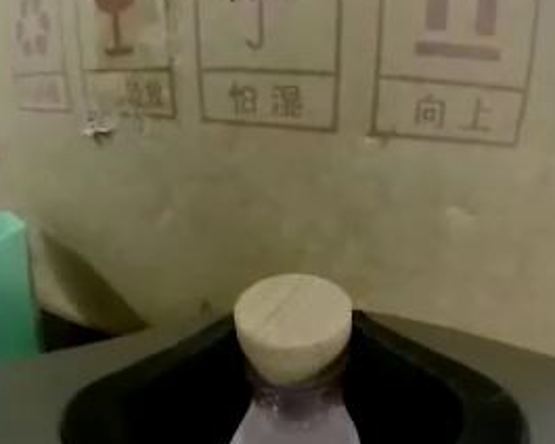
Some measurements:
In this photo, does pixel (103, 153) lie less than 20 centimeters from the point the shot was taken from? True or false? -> True
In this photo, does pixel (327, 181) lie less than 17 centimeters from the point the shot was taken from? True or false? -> True
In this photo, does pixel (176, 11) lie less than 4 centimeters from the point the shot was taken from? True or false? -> False
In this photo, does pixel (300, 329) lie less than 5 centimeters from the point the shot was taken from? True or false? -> False
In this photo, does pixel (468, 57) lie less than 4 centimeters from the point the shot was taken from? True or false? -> False
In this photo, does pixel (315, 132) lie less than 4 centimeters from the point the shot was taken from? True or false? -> False
